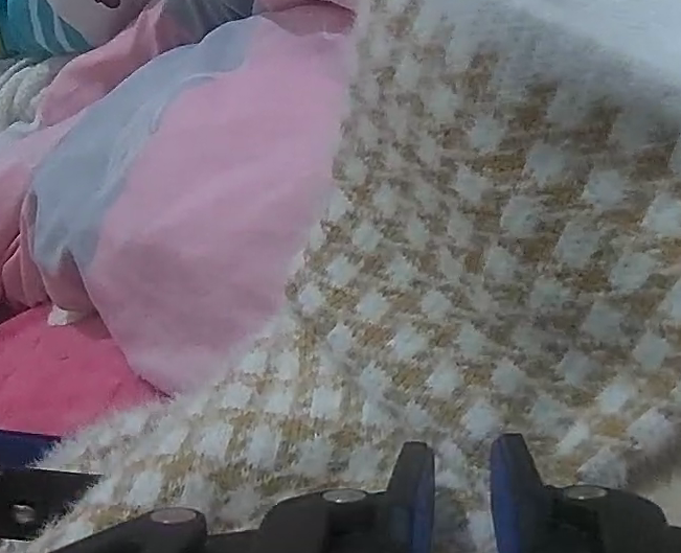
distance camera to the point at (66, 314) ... 39.4 cm
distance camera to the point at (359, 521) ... 9.9 cm
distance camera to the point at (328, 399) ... 15.2 cm
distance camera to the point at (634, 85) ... 11.3 cm
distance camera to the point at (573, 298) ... 12.8 cm
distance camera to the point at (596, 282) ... 12.5 cm
